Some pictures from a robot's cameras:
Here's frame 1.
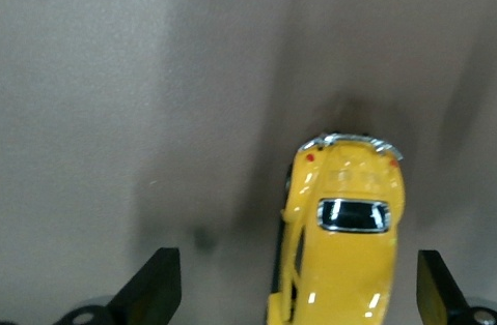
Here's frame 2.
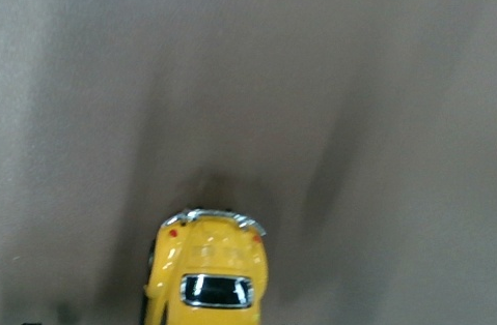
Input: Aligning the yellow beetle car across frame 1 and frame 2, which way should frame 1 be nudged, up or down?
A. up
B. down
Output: B
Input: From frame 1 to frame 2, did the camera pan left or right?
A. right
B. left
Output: A
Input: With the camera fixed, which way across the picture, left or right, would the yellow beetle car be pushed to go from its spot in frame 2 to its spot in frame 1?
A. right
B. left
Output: A
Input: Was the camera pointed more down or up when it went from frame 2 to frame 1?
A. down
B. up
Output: A
